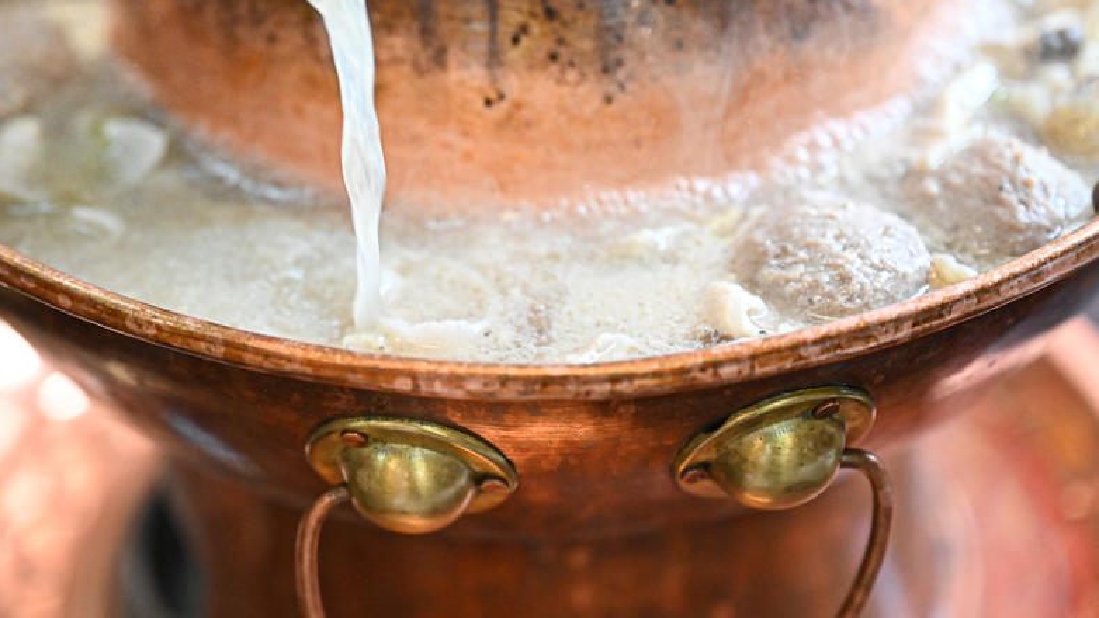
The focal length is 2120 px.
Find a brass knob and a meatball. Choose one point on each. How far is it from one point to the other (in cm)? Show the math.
Brass knob: at (411, 471), depth ≈ 44.4 cm
Meatball: at (829, 257), depth ≈ 46.2 cm
Offset across the image ≈ 10.1 cm
Depth offset = 46.2 − 44.4 = 1.8 cm
Straight-line distance = √(offset across the image² + depth offset²) = √(10.1² + 1.8²) = 10.3 cm
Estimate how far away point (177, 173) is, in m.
0.526
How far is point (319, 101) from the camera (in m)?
0.515
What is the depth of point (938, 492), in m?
0.657
